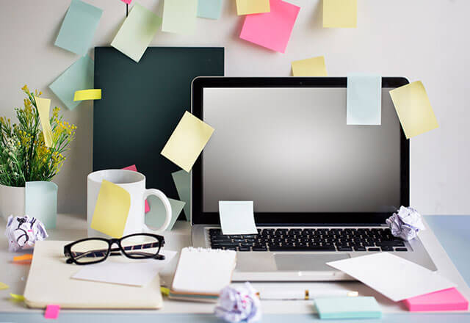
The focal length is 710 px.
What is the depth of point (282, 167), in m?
1.056
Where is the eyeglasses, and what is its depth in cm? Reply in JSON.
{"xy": [106, 249], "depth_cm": 91.0}
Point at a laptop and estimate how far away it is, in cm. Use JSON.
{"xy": [299, 176], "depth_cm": 105.7}
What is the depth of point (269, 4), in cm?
111.6
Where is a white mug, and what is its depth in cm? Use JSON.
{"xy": [136, 200], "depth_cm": 98.8}
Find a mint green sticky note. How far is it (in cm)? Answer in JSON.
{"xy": [347, 307], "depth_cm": 80.7}
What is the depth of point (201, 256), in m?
0.890
